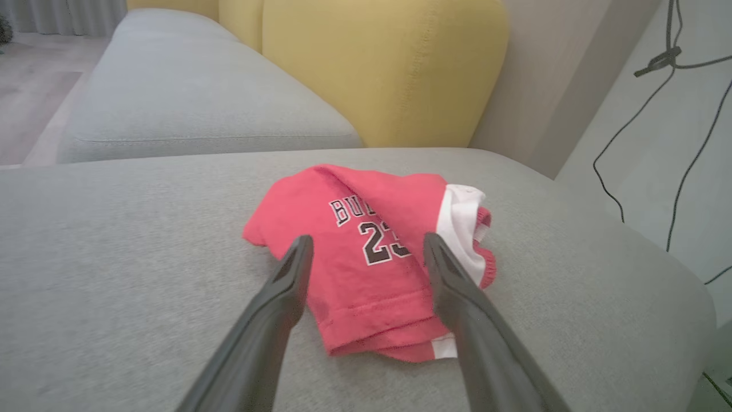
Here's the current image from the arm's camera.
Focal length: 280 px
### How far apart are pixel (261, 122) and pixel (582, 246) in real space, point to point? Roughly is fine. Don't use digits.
Fifty-seven centimetres

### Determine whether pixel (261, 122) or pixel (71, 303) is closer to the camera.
Pixel (71, 303)

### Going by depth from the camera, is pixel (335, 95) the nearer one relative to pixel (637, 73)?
No

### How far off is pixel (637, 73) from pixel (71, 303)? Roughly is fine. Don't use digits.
Ninety centimetres

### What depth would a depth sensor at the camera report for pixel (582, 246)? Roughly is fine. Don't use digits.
Thirty-five centimetres

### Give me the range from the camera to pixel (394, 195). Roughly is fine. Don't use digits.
Eighteen centimetres

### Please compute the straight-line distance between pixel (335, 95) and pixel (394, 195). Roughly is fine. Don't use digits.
Seventy-two centimetres

